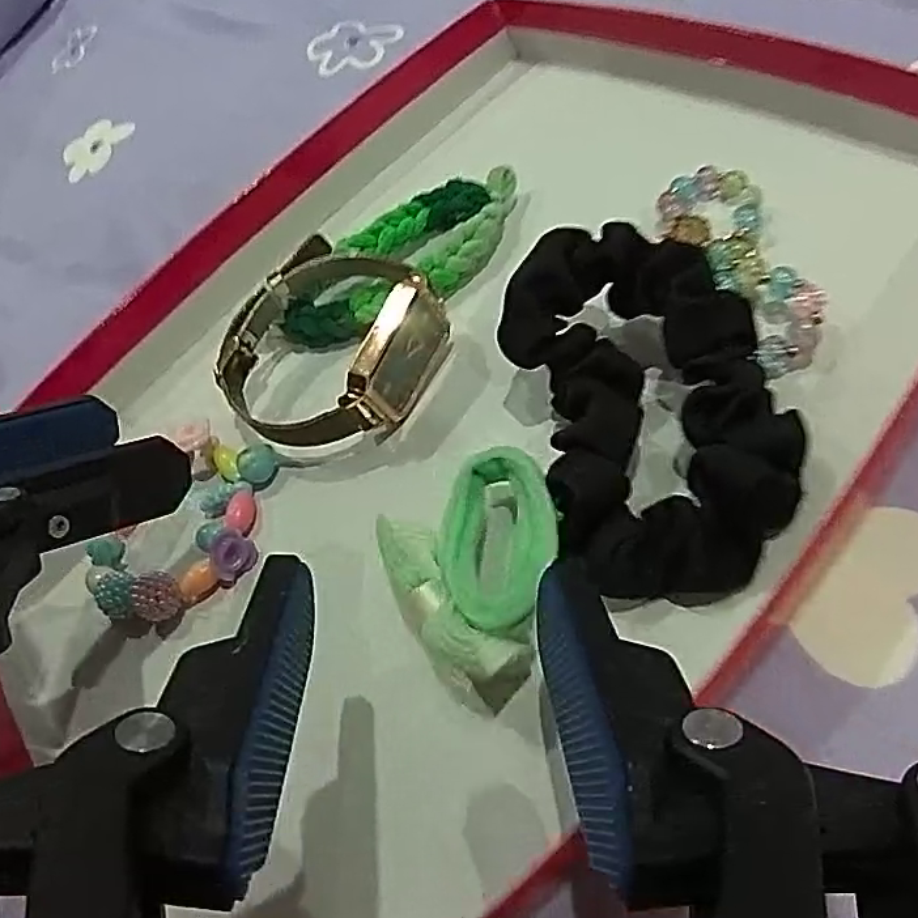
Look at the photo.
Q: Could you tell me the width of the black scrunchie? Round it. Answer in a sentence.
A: I'd estimate 5 cm.
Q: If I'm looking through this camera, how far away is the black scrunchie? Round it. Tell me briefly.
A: 14 cm.
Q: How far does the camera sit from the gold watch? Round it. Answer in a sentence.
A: It's roughly 20 cm from the lens.
